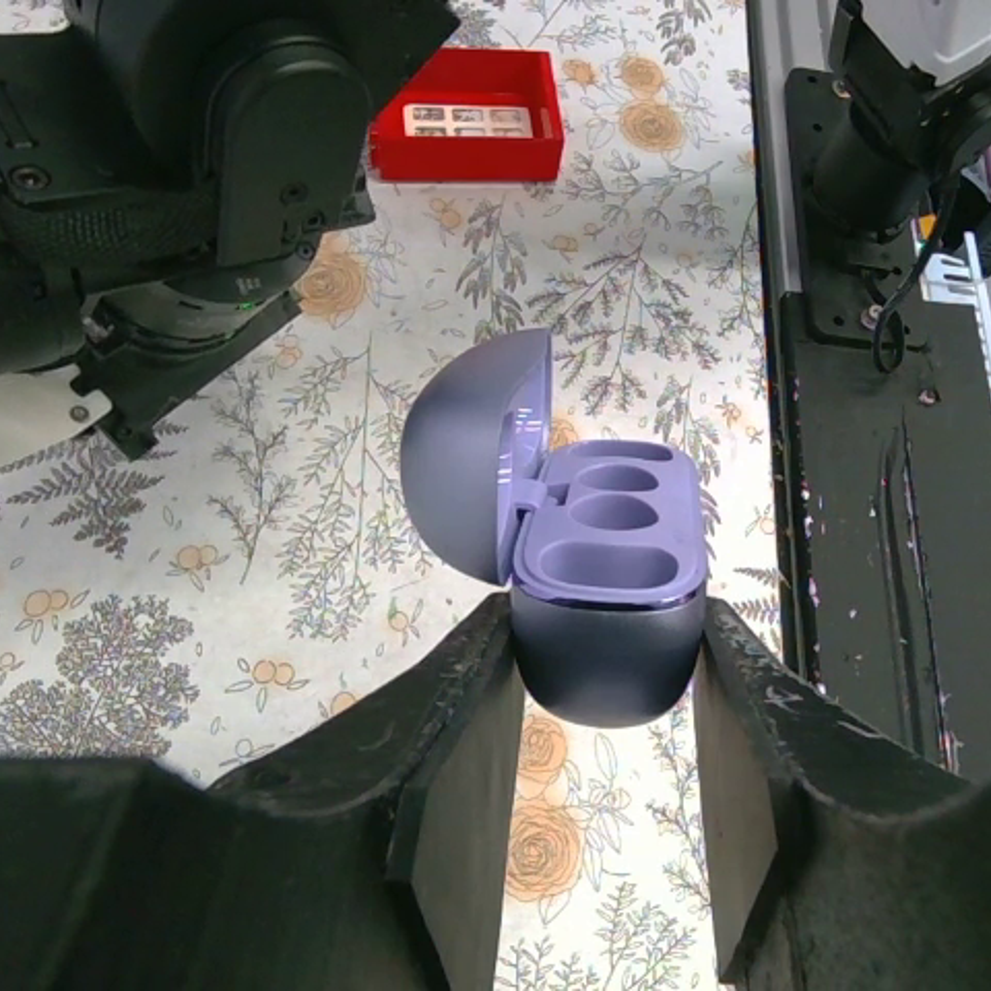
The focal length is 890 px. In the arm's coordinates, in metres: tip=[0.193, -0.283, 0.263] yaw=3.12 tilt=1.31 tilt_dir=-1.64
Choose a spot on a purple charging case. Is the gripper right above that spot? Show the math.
Purple charging case: at (568, 525)
Going straight down, the gripper lands at: (606, 616)
Error right in the picture ≈ -0.010 m
Error up in the picture ≈ 0.005 m
Picture right, in the arm's axes = (cos(yaw), sin(yaw)) = (cos(3.12), sin(3.12)) = (-1.000, 0.022)
Picture up, in the arm's axes = (-sin(yaw), cos(yaw)) = (-0.022, -1.000)
Move = error right × picture right + error up × picture up = -0.010 × (-1.000, 0.022) + 0.005 × (-0.022, -1.000) = (0.010, -0.005) m
Goal = tip + move = (0.193, -0.283) + (0.010, -0.005) = (0.203, -0.288) m
Length of the move = √(0.010² + (-0.005)²) = 0.011 m
Lined up (within 0.02 m)? 0.011 < 0.02, so yes
